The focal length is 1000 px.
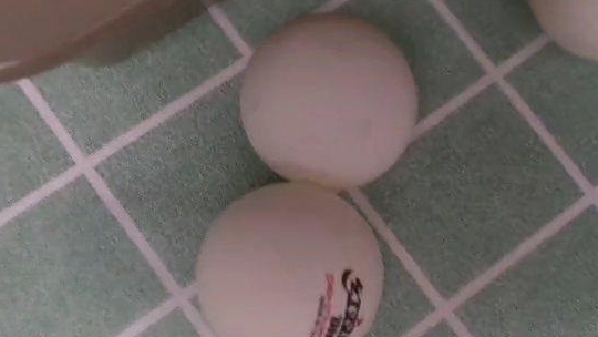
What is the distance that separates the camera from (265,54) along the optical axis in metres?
0.246

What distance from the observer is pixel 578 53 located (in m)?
0.254

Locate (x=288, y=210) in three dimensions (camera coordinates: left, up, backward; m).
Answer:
(0.002, -0.009, -0.229)

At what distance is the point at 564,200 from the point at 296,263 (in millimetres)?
80

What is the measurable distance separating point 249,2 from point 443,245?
0.282ft

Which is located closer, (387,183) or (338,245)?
(338,245)

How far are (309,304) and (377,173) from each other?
43 millimetres

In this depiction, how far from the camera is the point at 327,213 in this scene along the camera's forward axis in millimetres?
229

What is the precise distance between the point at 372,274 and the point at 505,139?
62 mm

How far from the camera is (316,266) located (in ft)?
0.723

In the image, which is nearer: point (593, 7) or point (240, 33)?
point (593, 7)

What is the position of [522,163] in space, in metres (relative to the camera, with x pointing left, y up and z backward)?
(-0.059, 0.002, -0.261)

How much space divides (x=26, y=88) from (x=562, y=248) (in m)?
0.146

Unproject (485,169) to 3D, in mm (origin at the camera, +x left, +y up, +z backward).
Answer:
(-49, 0, -261)

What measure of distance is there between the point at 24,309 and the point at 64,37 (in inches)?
3.91

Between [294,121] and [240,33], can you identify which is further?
[240,33]

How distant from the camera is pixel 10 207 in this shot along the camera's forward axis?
10.42 inches

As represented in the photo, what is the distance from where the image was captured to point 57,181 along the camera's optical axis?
0.874 ft

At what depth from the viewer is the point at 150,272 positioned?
0.256m

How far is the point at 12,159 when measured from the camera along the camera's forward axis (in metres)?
0.269

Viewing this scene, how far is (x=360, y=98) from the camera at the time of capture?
23.8cm
